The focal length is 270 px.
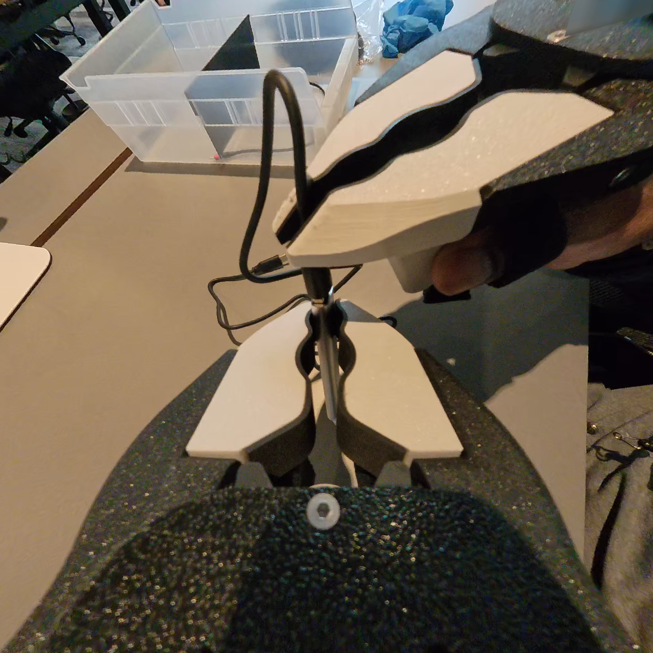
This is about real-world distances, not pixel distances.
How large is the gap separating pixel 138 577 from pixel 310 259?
0.257ft

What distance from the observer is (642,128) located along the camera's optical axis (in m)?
0.066

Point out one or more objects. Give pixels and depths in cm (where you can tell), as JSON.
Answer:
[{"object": "thin silver hub", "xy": [328, 367], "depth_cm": 12.8}, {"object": "thick black usb cable", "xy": [268, 122]}, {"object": "small connector", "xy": [272, 263], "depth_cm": 27.4}, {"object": "grey table", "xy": [123, 318], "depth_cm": 27.9}, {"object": "clear plastic bin", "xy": [198, 106]}]

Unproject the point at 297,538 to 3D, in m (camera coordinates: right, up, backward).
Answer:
(-0.005, -0.035, -0.046)

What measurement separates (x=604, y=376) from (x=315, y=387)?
1.052 ft

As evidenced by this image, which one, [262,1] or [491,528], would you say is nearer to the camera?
[491,528]

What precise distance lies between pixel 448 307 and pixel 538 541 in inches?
8.35

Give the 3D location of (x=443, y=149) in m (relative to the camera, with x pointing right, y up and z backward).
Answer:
(0.034, 0.051, -0.079)

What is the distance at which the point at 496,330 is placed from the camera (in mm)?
227

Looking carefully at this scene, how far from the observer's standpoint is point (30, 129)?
6.463 feet

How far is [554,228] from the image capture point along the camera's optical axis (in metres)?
0.086

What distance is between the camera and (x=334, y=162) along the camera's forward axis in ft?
0.291

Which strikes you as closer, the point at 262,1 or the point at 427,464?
the point at 427,464

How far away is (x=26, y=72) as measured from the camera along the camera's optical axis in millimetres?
1383

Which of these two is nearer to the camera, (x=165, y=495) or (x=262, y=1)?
(x=165, y=495)

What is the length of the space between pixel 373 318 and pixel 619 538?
240 mm

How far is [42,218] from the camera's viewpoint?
1.196 feet

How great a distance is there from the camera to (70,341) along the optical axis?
274mm
